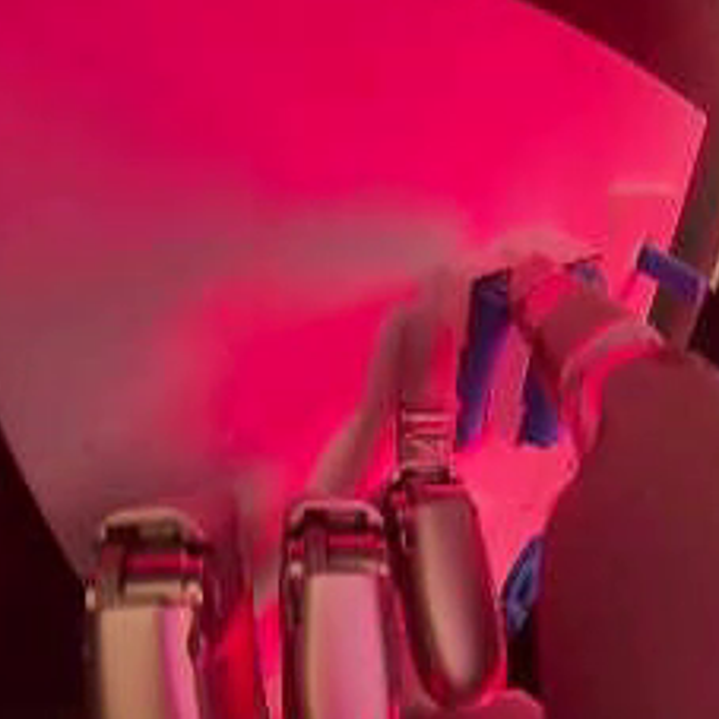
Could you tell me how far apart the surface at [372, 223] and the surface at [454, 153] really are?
~3.0 centimetres

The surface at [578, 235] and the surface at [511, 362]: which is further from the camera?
the surface at [578, 235]

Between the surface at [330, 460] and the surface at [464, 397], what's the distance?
~4.8 centimetres

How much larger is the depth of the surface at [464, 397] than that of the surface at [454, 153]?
~2.7 centimetres

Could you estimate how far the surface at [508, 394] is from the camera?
~15.3 centimetres

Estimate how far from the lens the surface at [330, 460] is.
~12.6 centimetres

